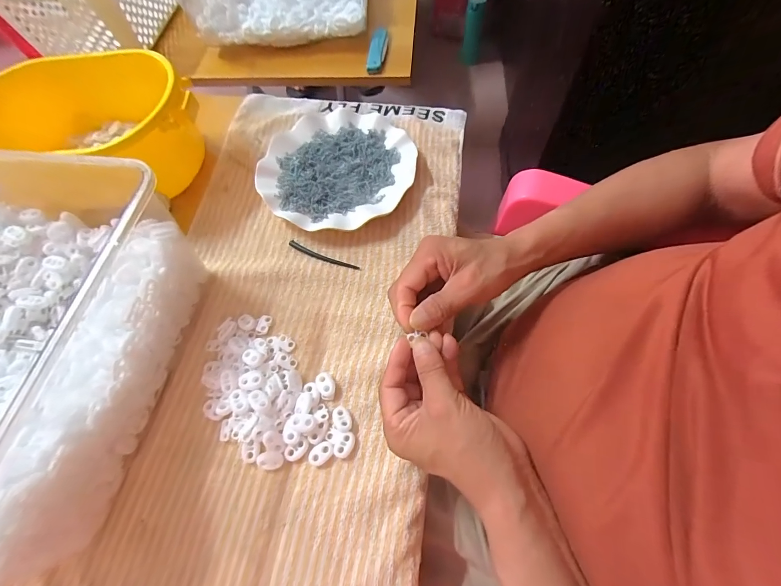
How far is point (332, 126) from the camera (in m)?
0.420
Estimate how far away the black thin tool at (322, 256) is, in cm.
39.5
